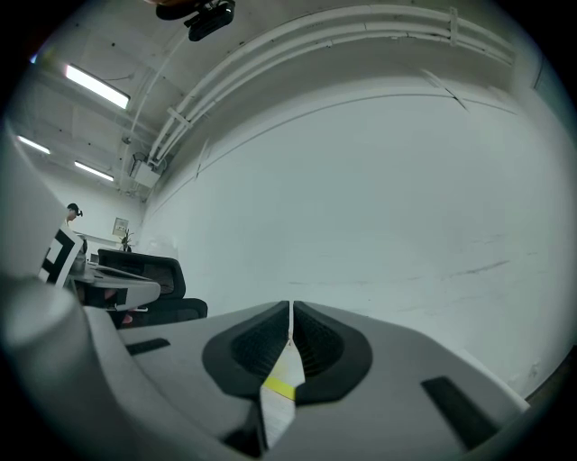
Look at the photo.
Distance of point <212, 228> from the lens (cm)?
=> 94.8 centimetres
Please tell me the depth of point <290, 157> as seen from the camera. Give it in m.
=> 0.756 metres
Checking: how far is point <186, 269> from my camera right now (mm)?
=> 1030 millimetres
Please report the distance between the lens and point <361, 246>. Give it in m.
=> 0.483 metres
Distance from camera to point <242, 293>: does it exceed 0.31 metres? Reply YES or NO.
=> YES
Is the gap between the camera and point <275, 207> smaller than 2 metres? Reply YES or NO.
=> YES
